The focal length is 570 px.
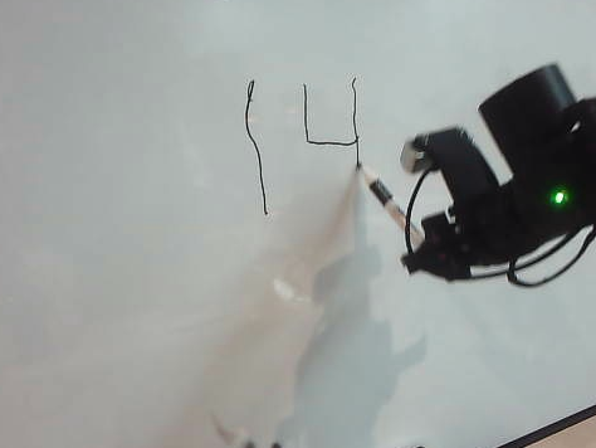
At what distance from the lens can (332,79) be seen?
577mm

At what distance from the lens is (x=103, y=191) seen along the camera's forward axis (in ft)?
1.644

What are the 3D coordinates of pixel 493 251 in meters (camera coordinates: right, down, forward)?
(0.155, 0.021, 0.449)

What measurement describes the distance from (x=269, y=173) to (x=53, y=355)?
25.3cm

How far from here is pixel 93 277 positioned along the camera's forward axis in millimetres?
506

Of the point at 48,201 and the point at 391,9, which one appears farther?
the point at 391,9

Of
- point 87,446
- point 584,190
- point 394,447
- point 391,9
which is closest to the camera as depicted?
point 584,190

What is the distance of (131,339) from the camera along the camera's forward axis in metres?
0.526

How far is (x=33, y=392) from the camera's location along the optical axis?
1.629ft

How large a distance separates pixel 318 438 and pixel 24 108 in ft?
1.425

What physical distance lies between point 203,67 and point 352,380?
36.5 centimetres

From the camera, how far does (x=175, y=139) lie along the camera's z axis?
52.1 centimetres

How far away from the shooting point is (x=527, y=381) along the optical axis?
2.452ft

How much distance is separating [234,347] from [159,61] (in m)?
0.279

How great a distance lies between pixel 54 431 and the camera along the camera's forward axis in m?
0.507

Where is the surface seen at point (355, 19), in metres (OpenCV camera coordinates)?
(0.058, -0.206, 0.579)

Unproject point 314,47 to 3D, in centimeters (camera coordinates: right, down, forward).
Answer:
(1.7, -17.3, 56.4)

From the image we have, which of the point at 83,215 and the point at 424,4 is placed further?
the point at 424,4

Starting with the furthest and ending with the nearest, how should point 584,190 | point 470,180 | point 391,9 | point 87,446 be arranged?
point 391,9 > point 87,446 > point 470,180 > point 584,190

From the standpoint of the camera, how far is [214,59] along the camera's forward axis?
52.6cm

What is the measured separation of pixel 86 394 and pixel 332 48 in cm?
40.0

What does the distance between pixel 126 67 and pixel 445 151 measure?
0.283 meters
